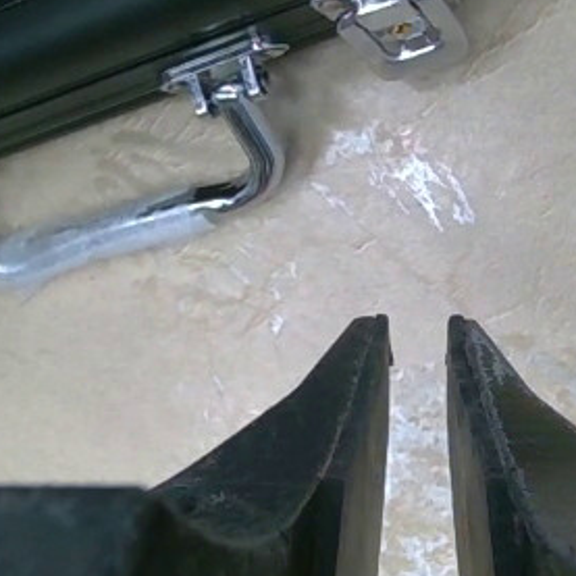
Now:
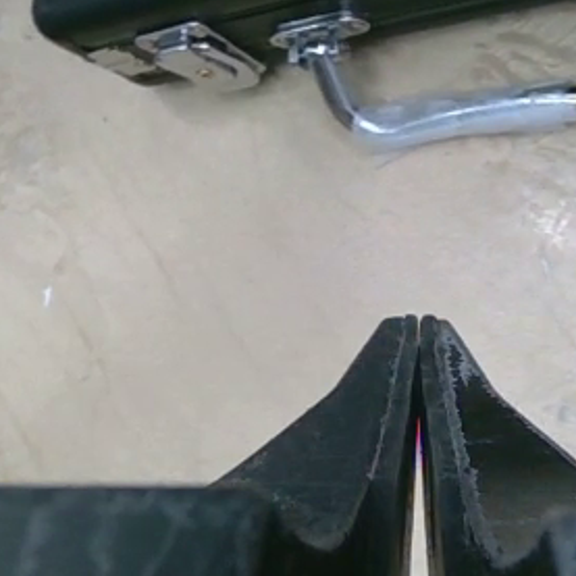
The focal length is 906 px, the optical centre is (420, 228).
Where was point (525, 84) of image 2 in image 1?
[151, 192]
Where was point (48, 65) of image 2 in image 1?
out of view
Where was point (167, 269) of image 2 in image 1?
out of view
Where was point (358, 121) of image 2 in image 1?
out of view
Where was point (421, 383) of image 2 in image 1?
on the gripper
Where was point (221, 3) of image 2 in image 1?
out of view
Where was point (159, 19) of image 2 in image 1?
out of view
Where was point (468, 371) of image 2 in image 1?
on the gripper
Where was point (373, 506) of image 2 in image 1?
on the gripper
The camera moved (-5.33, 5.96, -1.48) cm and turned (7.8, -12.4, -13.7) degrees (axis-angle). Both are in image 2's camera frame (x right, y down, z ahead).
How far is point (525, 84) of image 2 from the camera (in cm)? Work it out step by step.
Match in image 1: (151, 192)
Lens distortion: small
With the camera's turn undone = (151, 192) rotated by (-7.8, 12.4, 13.7) degrees = (354, 276)
Shift in y = 276 − 84 = 192 px
Pixels from centre = 276 − 228 = 48 px
Depth = (focal length × move down − pixels from centre × move ahead) / shift = (906 × 5.96 − 48 × (-1.48)) / 192 = (5399.76 − (-71.04)) / 192 = 5470.8 / 192 = 28.5 cm
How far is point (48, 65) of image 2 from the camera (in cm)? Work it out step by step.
Match in image 1: out of view, so can't triangulate
Depth by eye ≈ 39.0 cm
